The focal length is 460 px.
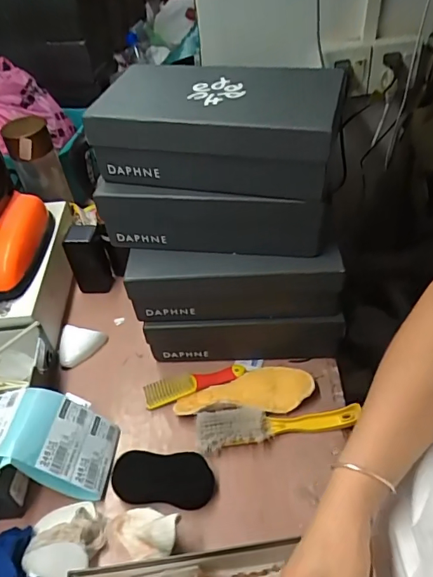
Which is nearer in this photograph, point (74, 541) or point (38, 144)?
point (74, 541)

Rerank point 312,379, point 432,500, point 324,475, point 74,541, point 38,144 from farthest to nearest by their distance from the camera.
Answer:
point 38,144
point 312,379
point 324,475
point 74,541
point 432,500

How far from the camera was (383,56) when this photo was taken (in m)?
0.844

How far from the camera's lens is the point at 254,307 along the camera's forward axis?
68.0cm

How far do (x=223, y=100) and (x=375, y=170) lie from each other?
0.468 meters

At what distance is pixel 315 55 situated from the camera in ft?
2.869

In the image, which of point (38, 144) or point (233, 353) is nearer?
point (233, 353)

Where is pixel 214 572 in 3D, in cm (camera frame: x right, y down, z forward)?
(-0.3, 33.1, 53.7)

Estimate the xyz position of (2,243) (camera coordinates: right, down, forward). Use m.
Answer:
(-0.334, -0.070, 0.720)

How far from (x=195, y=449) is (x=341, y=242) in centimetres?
55.6

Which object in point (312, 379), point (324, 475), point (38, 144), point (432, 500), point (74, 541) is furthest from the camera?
point (38, 144)

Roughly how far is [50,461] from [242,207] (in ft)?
1.301

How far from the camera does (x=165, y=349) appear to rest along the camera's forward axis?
73.0cm

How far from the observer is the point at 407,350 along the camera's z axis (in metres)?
0.411

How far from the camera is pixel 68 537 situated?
554 mm

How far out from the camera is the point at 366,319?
3.697ft

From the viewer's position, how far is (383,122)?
862 mm

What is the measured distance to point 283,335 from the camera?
27.85 inches

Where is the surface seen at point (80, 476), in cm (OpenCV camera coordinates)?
(-17.5, 24.2, 59.4)

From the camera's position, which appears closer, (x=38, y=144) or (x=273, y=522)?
(x=273, y=522)

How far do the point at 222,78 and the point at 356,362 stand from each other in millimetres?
754

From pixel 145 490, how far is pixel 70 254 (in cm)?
41.2

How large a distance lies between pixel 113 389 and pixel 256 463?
252 mm
